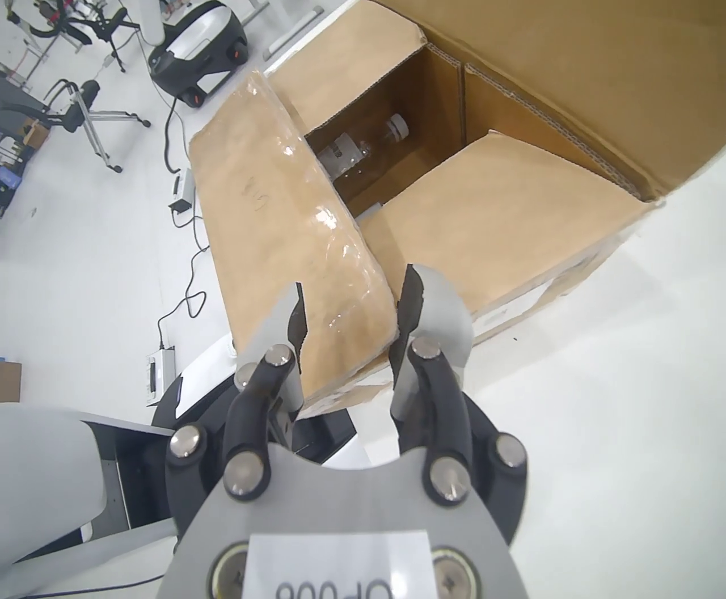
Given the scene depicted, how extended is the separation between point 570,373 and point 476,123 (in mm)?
224

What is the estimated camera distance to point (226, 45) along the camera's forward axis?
166.7 cm

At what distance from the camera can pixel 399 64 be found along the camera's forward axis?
182 mm

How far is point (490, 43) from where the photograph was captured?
0.508 ft

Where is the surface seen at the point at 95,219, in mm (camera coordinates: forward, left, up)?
(1965, 1931, 521)

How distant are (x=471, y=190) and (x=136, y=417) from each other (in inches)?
67.17

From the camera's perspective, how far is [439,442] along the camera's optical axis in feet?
0.203

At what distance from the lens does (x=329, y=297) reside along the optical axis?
0.154 meters

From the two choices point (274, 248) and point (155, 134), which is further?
point (155, 134)

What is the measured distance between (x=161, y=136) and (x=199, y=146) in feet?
7.683

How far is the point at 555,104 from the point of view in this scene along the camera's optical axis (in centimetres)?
13.7

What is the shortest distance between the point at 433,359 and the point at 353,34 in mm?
276

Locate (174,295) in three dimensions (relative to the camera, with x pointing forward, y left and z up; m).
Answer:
(1.398, 0.918, -0.036)

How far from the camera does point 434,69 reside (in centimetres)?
20.7

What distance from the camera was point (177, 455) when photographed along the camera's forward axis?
0.211ft

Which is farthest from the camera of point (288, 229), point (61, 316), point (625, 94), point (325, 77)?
point (61, 316)

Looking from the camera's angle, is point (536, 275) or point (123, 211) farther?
point (123, 211)

